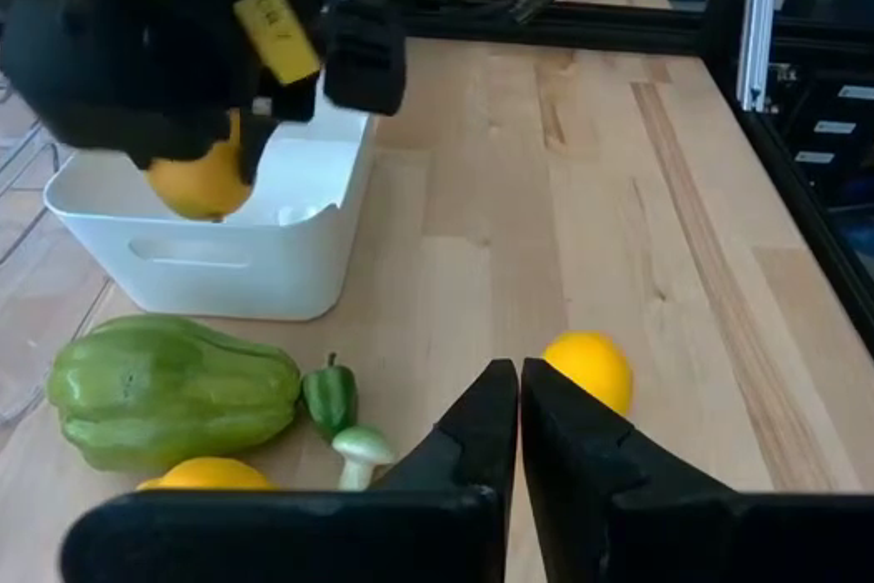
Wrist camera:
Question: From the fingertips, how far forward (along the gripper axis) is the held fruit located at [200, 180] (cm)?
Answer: 16.5

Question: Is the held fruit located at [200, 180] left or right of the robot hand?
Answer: left

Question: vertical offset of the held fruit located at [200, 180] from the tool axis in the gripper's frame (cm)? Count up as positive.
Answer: 1.6

